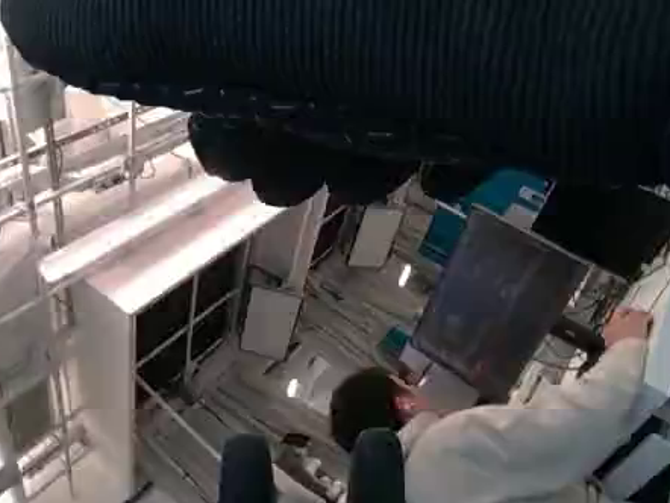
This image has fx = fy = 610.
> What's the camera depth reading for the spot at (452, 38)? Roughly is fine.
Depth: 6 cm.
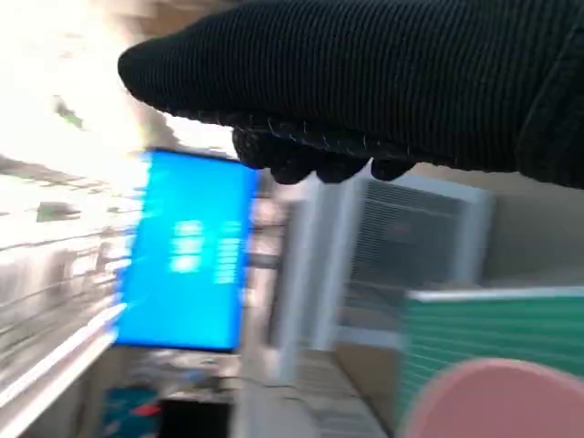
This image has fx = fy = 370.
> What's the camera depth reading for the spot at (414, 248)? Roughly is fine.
Depth: 45 cm.
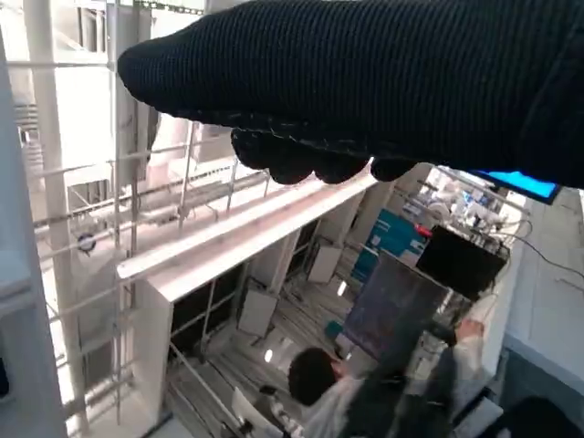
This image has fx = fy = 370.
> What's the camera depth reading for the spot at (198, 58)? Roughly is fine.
Depth: 7 cm.
